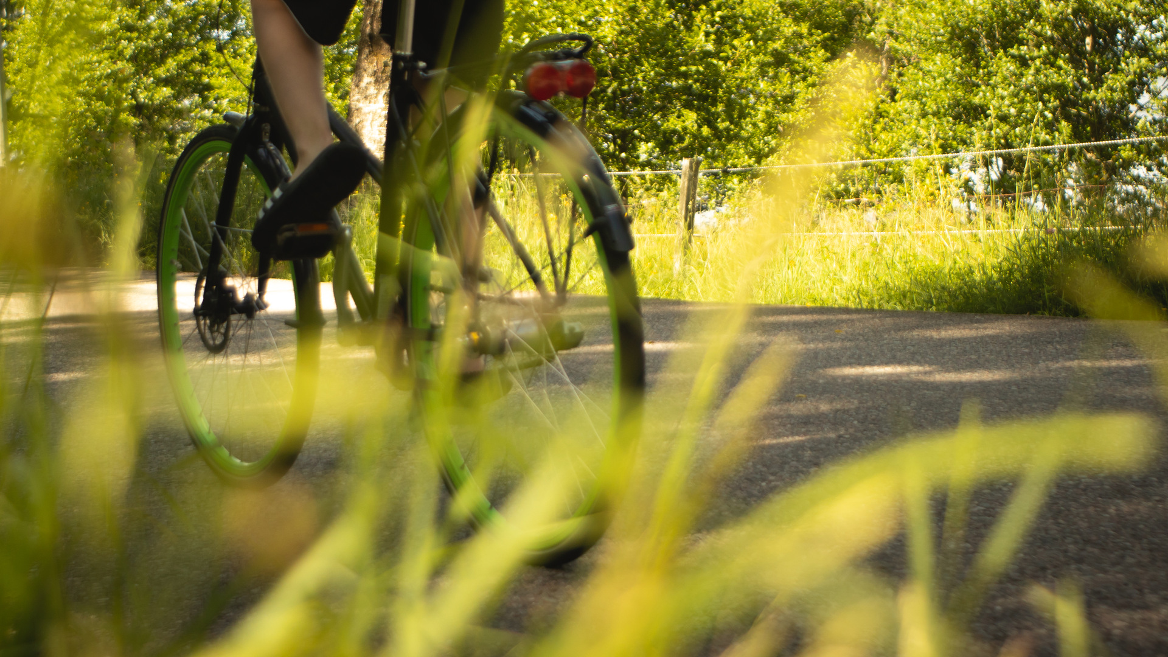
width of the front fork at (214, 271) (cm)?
11.8

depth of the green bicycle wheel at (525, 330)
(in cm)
229.7

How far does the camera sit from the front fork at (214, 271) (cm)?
294.0

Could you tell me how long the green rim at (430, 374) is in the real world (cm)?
68.9

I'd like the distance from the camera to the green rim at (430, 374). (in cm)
248.0

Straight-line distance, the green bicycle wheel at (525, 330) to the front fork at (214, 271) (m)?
0.896

